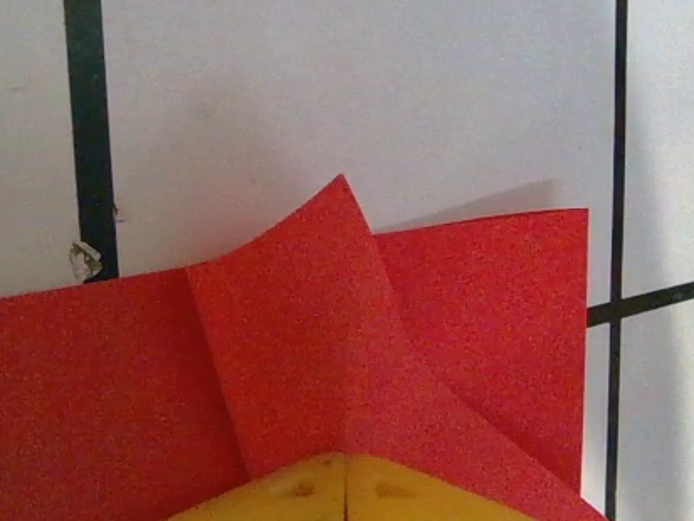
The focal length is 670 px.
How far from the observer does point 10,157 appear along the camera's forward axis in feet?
0.22

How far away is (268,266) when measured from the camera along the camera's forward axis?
8.2cm

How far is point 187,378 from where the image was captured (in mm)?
79

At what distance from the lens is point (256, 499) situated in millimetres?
77

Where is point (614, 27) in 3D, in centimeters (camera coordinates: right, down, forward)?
(5.0, -4.4, 12.5)

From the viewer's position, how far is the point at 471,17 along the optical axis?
4.04 inches

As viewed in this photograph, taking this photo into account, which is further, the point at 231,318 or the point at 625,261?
the point at 625,261

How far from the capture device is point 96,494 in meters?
0.07

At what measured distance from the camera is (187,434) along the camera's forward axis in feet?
0.26

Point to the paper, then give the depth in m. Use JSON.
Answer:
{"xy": [296, 343], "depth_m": 0.085}

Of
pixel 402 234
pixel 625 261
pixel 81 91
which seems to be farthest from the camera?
pixel 625 261

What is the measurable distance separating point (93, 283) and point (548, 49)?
0.278 ft

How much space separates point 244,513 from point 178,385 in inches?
0.65

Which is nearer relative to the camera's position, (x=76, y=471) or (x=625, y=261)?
(x=76, y=471)

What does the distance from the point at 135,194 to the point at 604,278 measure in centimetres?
9.3

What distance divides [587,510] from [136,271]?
0.09m

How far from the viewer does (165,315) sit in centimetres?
7.7

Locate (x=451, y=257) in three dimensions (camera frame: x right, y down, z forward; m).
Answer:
(0.016, 0.000, 0.102)
